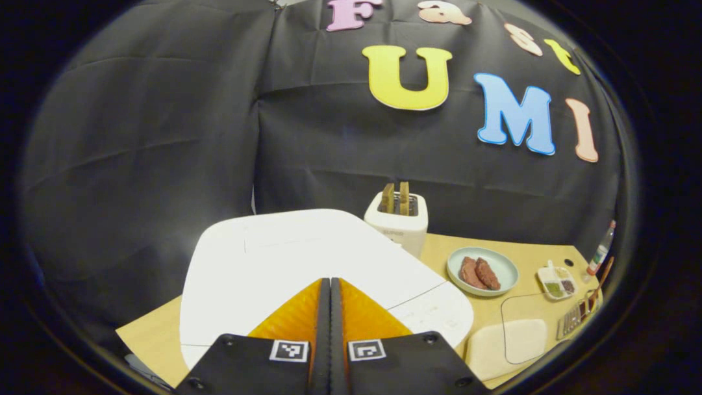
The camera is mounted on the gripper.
camera range to the spot at pixel (182, 194) (mm) = 616
viewer distance to the spot at pixel (417, 188) (mm) = 732
the spot at pixel (451, 99) distance from viewpoint (mm) = 598
